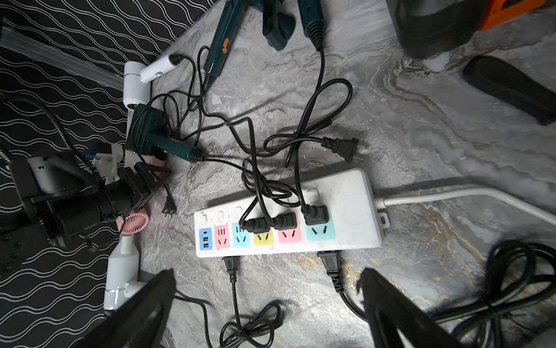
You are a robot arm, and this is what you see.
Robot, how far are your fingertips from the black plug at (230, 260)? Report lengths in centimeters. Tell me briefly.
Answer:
24.2 cm.
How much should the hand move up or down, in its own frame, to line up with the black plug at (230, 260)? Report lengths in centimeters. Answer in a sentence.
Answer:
Move 17.3 cm down.
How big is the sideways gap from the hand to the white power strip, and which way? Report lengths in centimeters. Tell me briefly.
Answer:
Approximately 8.7 cm to the right.
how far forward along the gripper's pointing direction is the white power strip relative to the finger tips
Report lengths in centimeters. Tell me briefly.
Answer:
Looks like 9.8 cm.
